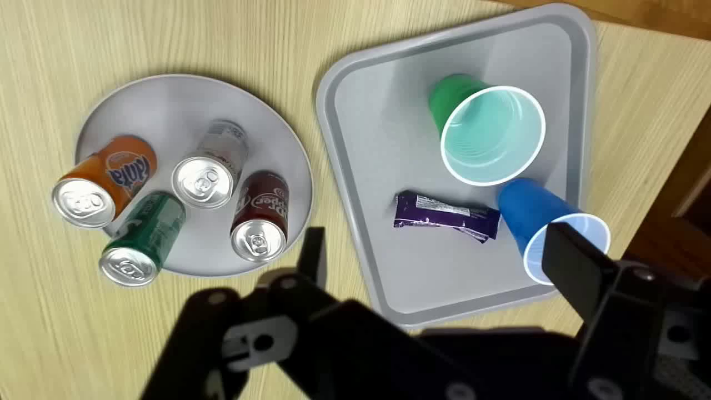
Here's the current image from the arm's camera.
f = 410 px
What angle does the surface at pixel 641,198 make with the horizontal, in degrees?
approx. 0°
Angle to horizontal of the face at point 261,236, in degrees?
approx. 4°
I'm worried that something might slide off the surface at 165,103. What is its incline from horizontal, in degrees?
approx. 6°
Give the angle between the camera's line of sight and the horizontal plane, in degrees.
approx. 60°
